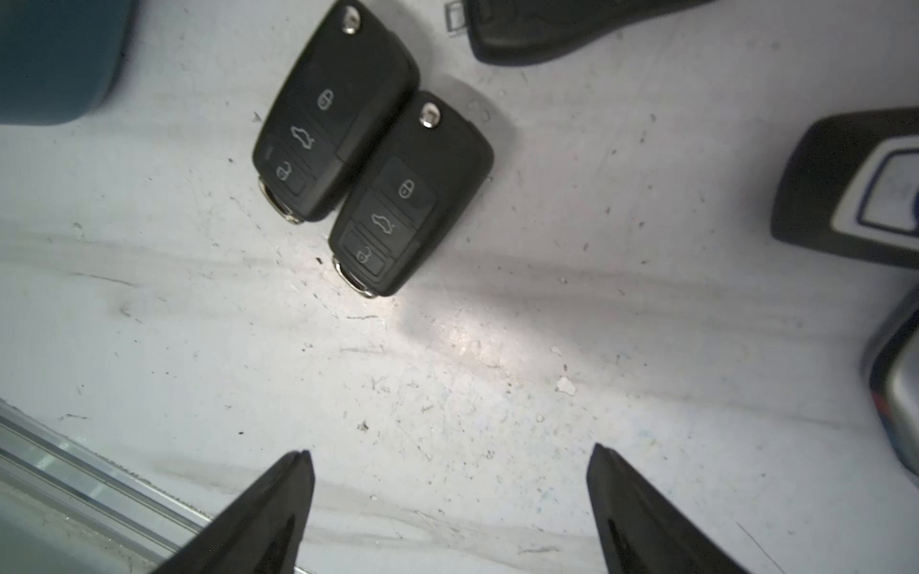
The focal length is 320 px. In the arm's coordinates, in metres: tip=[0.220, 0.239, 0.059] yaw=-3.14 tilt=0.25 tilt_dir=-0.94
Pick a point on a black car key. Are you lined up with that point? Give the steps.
Black car key: pixel (352, 80)
Spot straight below the gripper: (464, 383)
Gap right in the picture ~ -0.035 m
Gap up in the picture ~ 0.105 m
Picture right, in the arm's axes = (cos(yaw), sin(yaw)) = (cos(-3.14), sin(-3.14)) = (-1.000, -0.002)
Picture up, in the arm's axes = (-sin(yaw), cos(yaw)) = (0.002, -1.000)
Move = gap right * picture right + gap up * picture up = -0.035 * (-1.000, -0.002) + 0.105 * (0.002, -1.000) = (0.035, -0.105) m
Target = tip + move = (0.220, 0.239) + (0.035, -0.105) = (0.255, 0.134) m
Length of the move = sqrt(0.035**2 + (-0.105)**2) = 0.111 m
Lined up (within 0.02 m)? 0.111 >= 0.02, so no
